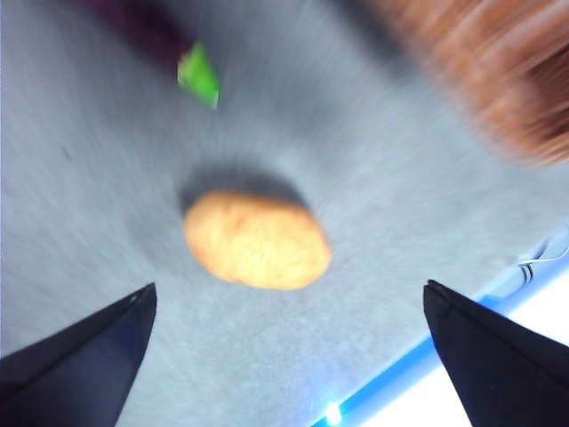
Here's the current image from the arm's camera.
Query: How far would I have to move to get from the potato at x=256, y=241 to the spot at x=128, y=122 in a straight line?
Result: 13 cm
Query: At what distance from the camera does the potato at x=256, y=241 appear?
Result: 23 cm
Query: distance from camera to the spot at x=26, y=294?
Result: 27 cm
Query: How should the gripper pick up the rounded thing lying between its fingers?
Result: Close the fingers gently on opposite sides of it and lift slowly so it doesn't slip or get squashed.
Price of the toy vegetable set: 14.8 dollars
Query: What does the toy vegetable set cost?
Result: The toy vegetable set costs 14.8 dollars.
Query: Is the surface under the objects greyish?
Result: Yes, it is.
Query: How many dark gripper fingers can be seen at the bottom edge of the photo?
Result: There are two dark gripper fingers.
